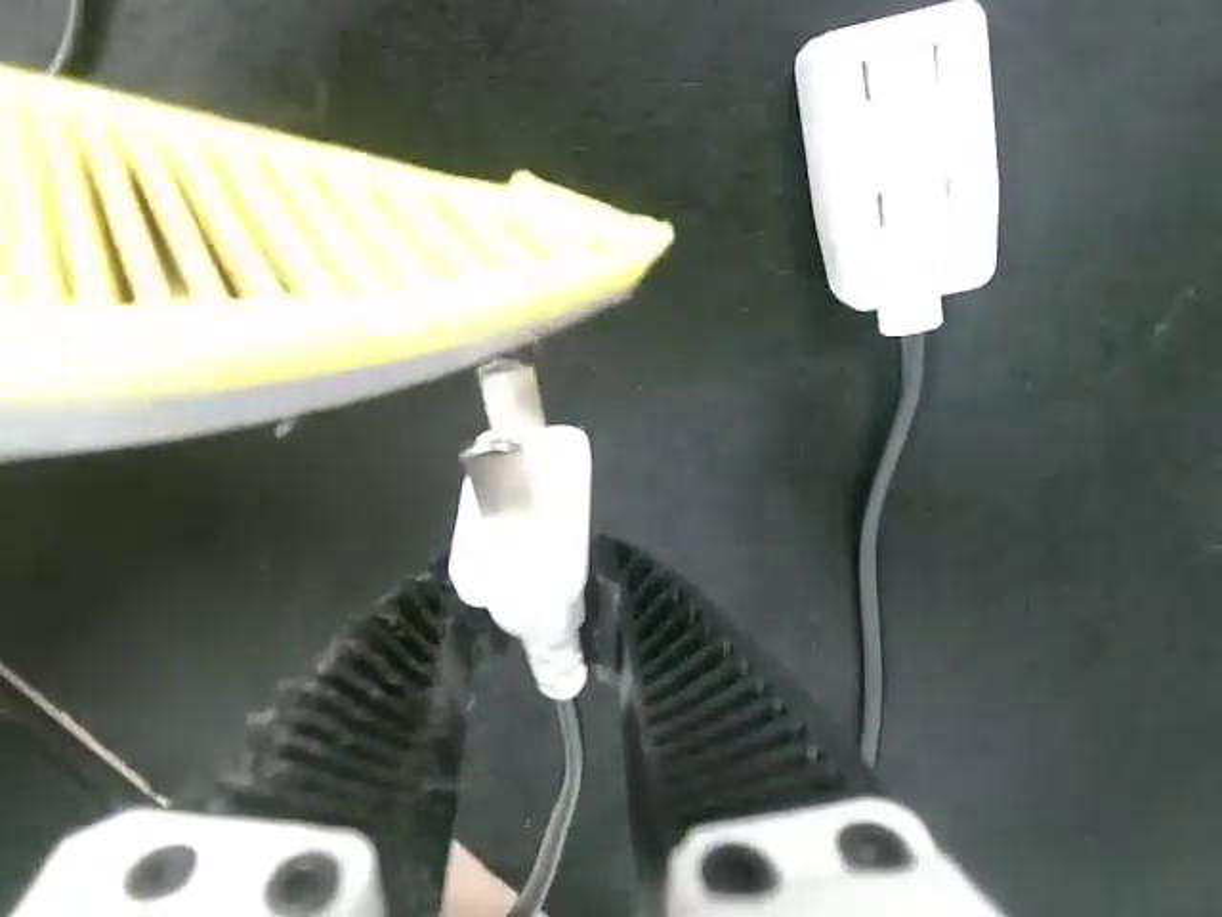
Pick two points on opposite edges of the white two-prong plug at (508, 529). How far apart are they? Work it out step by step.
True size ~ 1.8 cm
Opposite edges: (456, 528), (589, 531)
Size in pixels = sqrt((589 - 456)**2 + (531 - 528)**2) = 133 px
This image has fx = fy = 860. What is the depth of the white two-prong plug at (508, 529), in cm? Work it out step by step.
Distance = focal length * true size / size in pixels = 860 * 1.8 / 133 = 11.6 cm
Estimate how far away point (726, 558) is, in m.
0.210
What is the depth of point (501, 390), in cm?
11.2
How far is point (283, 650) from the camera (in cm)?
22.0
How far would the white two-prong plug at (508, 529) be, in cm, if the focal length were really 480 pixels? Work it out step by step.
Distance = focal length * true size / size in pixels = 480 * 1.8 / 133 = 6.5 cm
